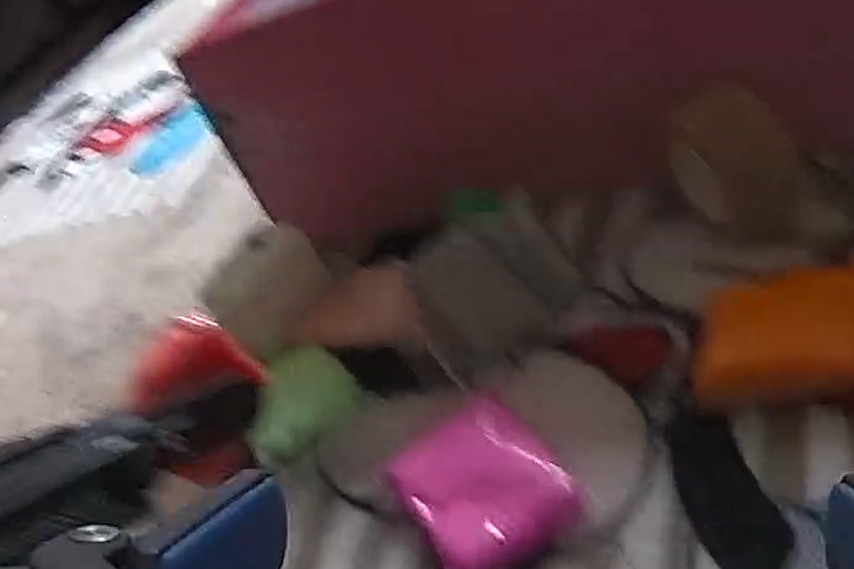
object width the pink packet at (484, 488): 41 mm
